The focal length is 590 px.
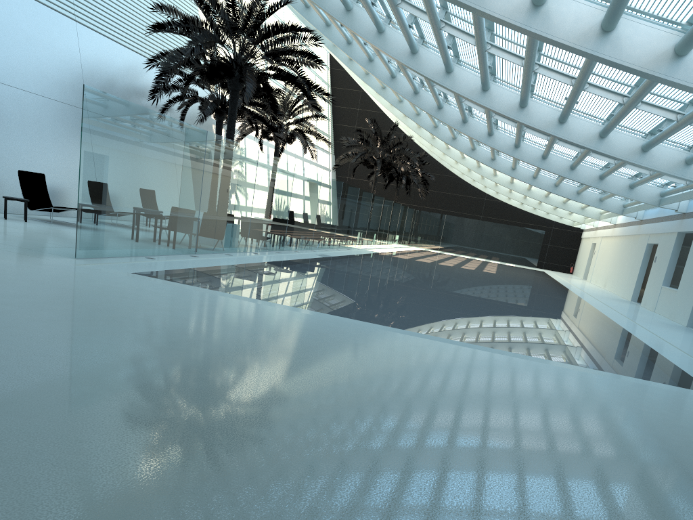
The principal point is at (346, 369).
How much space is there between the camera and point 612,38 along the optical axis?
7.62 meters

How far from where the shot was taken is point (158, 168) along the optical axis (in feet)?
36.9

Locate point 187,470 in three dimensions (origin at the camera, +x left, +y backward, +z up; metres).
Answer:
(0.82, -3.05, -0.52)

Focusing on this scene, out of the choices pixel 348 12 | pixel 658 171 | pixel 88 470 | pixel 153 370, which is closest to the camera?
pixel 88 470

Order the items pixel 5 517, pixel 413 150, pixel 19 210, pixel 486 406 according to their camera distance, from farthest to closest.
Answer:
pixel 413 150
pixel 19 210
pixel 486 406
pixel 5 517

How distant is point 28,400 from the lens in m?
3.59

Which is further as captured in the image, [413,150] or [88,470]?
[413,150]

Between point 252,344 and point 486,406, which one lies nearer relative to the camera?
point 486,406

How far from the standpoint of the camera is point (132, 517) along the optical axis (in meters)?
2.54

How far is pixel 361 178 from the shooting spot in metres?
45.2

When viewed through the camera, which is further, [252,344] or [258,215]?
[258,215]

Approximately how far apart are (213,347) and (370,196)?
2436cm

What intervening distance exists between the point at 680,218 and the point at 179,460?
2027cm

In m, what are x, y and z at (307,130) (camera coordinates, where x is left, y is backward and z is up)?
(1.79, -27.14, 11.01)

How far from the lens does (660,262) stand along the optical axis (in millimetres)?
20228

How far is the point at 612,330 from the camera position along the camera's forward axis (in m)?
12.9

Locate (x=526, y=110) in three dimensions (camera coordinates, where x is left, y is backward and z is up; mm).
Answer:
(-4134, -13576, 5975)

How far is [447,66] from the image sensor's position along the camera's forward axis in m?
13.3

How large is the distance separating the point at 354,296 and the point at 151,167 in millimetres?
4488

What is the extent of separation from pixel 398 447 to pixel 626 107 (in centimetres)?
958

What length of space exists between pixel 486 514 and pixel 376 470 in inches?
26.7

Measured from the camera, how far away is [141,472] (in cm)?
295

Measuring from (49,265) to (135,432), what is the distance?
20.6ft
